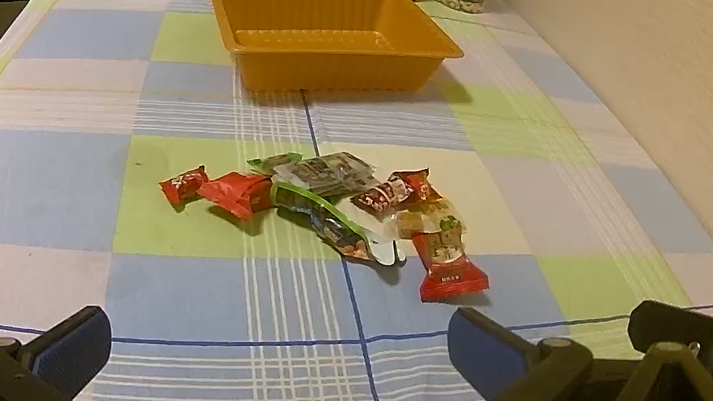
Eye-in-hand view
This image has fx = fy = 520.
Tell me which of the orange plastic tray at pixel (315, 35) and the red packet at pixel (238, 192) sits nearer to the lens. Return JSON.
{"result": "red packet"}
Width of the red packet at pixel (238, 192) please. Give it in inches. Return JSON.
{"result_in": 1.4}
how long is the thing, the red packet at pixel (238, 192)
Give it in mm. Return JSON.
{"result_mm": 60}
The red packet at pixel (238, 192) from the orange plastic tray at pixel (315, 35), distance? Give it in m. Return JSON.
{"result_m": 0.373}
